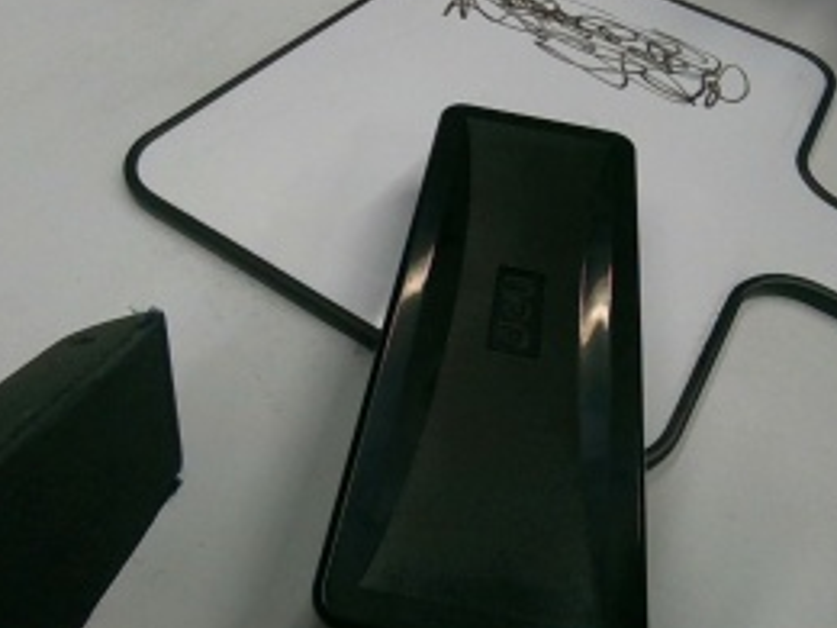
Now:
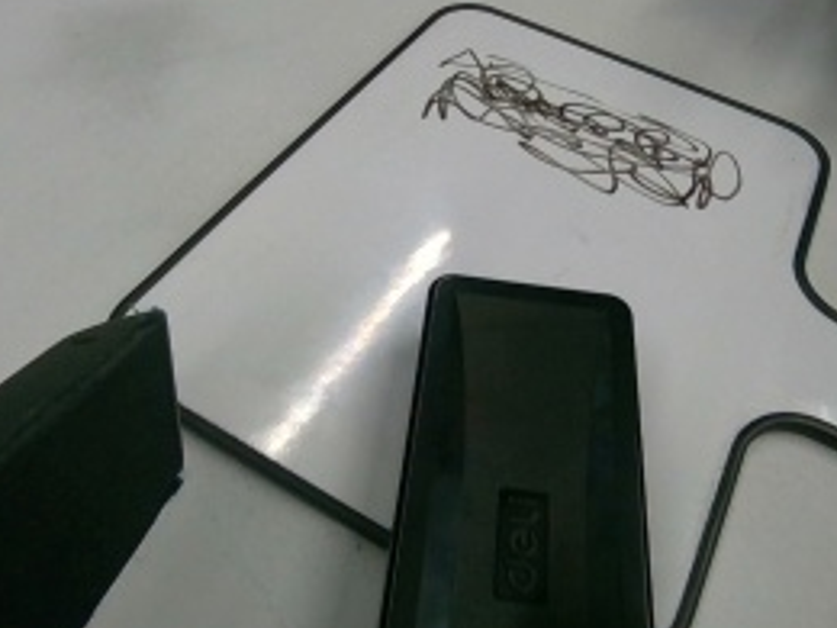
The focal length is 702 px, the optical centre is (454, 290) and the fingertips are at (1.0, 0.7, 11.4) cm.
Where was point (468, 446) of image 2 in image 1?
[469, 233]
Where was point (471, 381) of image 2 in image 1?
[476, 184]
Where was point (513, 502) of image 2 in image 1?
[510, 279]
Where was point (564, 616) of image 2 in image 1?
[557, 378]
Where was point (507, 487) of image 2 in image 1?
[505, 266]
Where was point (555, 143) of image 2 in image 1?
[569, 45]
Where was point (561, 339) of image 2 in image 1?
[566, 160]
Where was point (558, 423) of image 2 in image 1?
[558, 223]
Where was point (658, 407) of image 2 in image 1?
[656, 256]
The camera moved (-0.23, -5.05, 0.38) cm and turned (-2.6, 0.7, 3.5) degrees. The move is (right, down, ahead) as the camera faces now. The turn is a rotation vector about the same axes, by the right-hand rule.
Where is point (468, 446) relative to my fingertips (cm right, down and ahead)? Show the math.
Match in image 1: (469, 233)
Lens distortion: small
Without the rotation = (469, 233) rotated by (2.6, -0.7, -3.5) degrees = (456, 200)
Disparity in y = 200 - 446 = -246 px
Pixels from centre = 200 - 290 = -90 px
Depth = (focal length × move down - pixels from centre × move ahead) / disparity = (702 × (-5.05) - (-90) × 0.38) / (-246) = (-3545.1 - (-34.2)) / (-246) = -3510.9 / (-246) = 14.3 cm
Right of the camera = (x - centre x) × depth / focal length = (468 - 454) × 14.3 / 702 = 0.3 cm
Down from the camera = (y - centre y) × depth / focal length = (446 - 290) × 14.3 / 702 = 3.2 cm
Offset = (right, down, depth) - fingertips = (0.3, 3.2, 14.3) - (1.0, 0.7, 11.4) = (-0.7, 2.5, 2.9) cm
Is that point where the fingertips would close? no
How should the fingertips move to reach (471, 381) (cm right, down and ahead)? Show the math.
Match in image 1: (476, 184)
Lens distortion: small
Without the rotation = (476, 184) rotated by (2.6, -0.7, -3.5) degrees = (460, 150)
Disparity in y = 150 - 381 = -231 px
Pixels from centre = 150 - 290 = -140 px
Depth = (focal length × move down - pixels from centre × move ahead) / disparity = (702 × (-5.05) - (-140) × 0.38) / (-231) = (-3545.1 - (-53.2)) / (-231) = -3491.9 / (-231) = 15.1 cm
Right of the camera = (x - centre x) × depth / focal length = (471 - 454) × 15.1 / 702 = 0.4 cm
Down from the camera = (y - centre y) × depth / focal length = (381 - 290) × 15.1 / 702 = 2.0 cm
Offset = (right, down, depth) - fingertips = (0.4, 2.0, 15.1) - (1.0, 0.7, 11.4) = (-0.6, 1.3, 3.7) cm
Is that point where the fingertips would close? no
